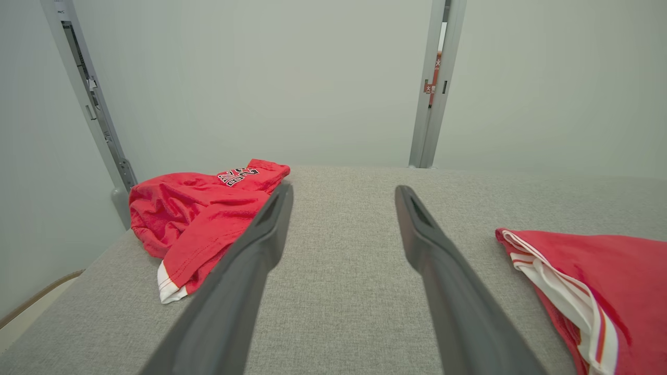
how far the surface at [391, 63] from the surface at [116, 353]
74.2 cm
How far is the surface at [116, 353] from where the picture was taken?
20.1 cm
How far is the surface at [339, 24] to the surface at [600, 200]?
64.7 cm
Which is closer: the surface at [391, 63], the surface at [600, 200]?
The surface at [600, 200]
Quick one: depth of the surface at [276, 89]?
72.7 cm
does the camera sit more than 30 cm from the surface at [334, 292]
No
